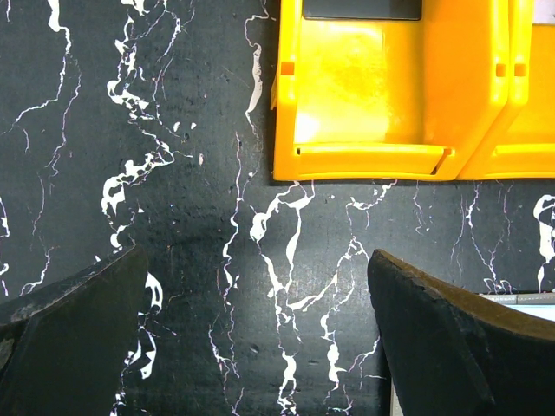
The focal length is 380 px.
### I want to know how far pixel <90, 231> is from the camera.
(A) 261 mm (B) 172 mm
A

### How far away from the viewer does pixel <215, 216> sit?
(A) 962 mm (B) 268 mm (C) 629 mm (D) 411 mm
B

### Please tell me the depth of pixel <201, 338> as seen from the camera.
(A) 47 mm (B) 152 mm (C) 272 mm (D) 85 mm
C

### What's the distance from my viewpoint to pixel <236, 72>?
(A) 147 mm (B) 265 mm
B

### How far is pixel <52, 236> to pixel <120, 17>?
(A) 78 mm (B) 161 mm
B

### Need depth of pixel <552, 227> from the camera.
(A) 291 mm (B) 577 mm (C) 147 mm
A

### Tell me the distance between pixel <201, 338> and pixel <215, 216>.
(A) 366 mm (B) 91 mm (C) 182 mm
B

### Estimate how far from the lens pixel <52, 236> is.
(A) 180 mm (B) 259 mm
B

